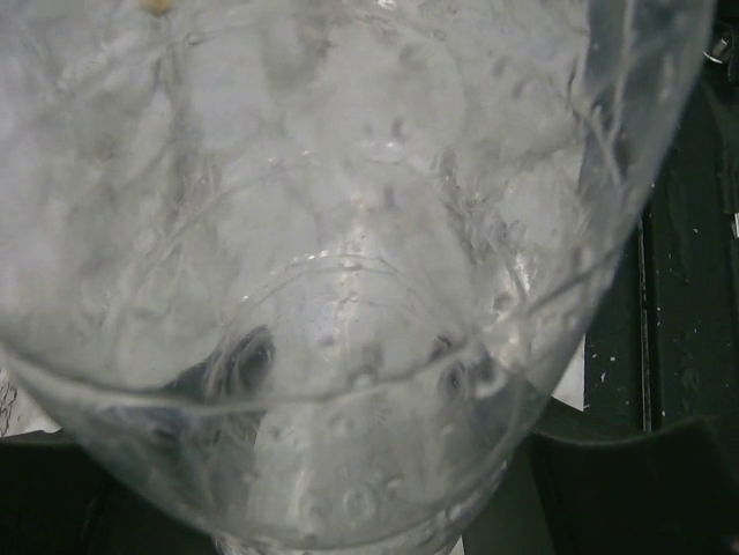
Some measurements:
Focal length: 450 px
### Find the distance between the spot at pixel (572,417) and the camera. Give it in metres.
about 0.078 m

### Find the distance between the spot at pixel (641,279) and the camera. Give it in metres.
about 0.260 m

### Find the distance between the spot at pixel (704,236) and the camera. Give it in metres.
about 0.263 m

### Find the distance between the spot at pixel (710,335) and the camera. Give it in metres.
about 0.243 m

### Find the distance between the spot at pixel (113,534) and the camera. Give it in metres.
about 0.066 m

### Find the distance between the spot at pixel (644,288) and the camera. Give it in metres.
about 0.258 m

